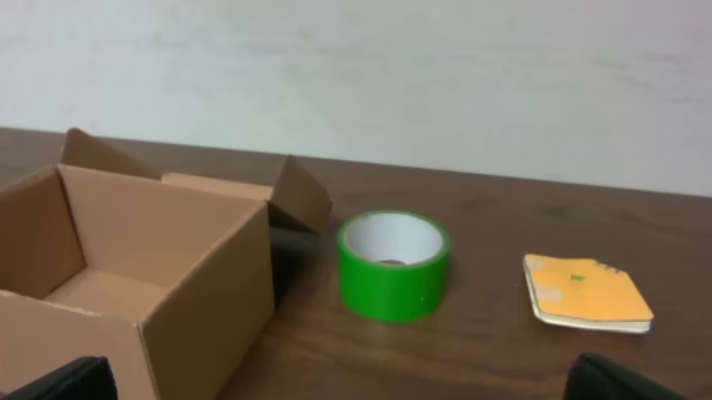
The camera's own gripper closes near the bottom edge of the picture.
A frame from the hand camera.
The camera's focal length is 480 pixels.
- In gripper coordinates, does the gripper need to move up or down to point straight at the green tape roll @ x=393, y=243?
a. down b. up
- a
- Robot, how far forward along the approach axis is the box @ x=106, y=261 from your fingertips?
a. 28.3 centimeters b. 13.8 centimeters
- a
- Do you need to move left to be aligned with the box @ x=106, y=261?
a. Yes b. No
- a
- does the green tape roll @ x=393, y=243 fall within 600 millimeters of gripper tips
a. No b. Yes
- b
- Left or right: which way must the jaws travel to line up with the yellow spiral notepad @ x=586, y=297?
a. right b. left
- a
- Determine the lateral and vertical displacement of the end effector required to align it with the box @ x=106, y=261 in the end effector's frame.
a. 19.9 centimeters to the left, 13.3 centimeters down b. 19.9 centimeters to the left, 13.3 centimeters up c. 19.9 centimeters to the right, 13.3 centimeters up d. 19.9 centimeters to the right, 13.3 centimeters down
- a
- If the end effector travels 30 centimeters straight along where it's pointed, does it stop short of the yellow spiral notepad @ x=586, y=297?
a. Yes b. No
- b
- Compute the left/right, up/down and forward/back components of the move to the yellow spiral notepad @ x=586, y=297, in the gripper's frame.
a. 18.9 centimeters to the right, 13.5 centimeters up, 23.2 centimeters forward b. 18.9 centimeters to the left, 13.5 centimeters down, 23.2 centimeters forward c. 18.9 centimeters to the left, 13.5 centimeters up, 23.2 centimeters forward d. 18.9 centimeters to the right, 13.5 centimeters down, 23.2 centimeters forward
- d
